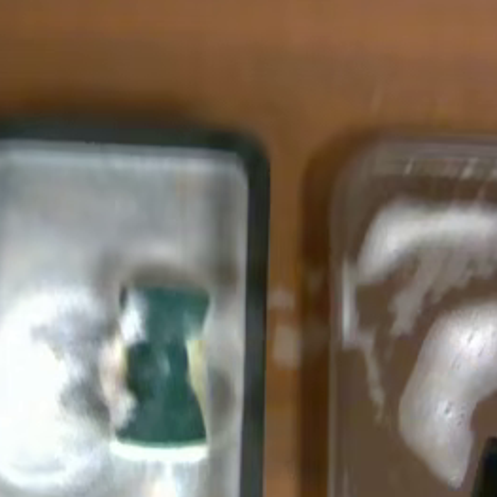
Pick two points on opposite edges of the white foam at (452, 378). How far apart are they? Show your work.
Real span ≈ 4.6 cm
Endpoints: (418, 362), (488, 396)
Span in the image = √((488 − 418)² + (396 − 362)²) = 78 px
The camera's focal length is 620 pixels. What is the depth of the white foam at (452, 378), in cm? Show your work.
Distance from the camera = focal length × real span ÷ span in the image = 620 × 4.6 ÷ 78 = 36.6 cm
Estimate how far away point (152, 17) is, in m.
0.423
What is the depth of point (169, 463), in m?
0.358
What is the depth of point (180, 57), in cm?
41.7
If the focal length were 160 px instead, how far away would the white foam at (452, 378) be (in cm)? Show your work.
Distance from the camera = focal length × real span ÷ span in the image = 160 × 4.6 ÷ 78 = 9.4 cm
